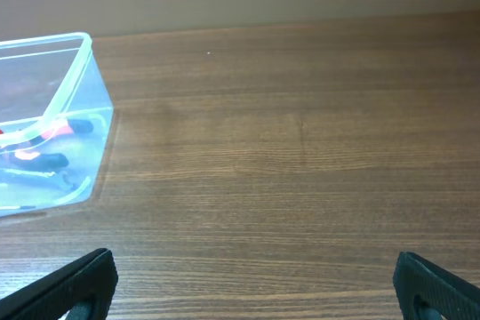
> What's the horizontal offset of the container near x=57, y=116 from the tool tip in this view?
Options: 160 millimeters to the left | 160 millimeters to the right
160 millimeters to the left
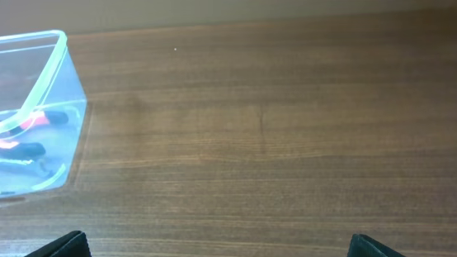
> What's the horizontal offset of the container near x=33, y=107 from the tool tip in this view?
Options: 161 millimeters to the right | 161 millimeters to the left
161 millimeters to the left
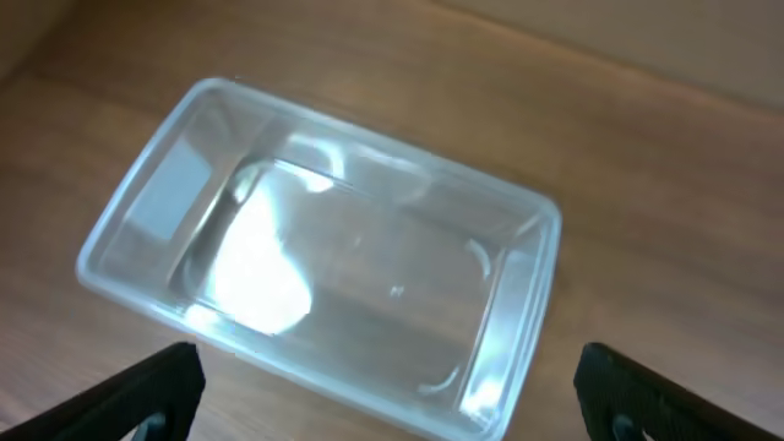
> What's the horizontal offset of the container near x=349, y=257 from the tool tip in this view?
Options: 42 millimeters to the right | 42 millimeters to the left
42 millimeters to the left
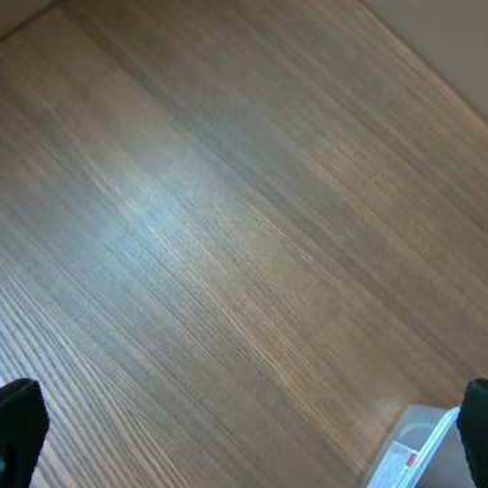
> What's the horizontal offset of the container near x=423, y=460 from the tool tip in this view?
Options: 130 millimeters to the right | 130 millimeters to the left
130 millimeters to the right
